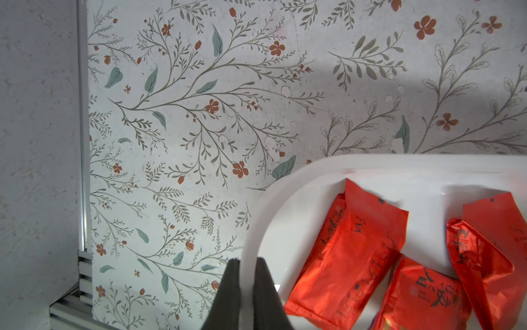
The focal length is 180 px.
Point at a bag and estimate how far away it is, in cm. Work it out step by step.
Pixel: (355, 250)
Edge pixels: (314, 245), (383, 277)
Size in the image = √((383 − 314)² + (277 − 245)²) = 76 px
Actual size ≈ 5.2 cm
Depth = focal length × actual size ÷ size in the image = 180 × 5.2 ÷ 76 = 12.3 cm
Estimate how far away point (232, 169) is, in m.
0.218
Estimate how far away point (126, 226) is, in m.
0.268
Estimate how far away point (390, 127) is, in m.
0.173
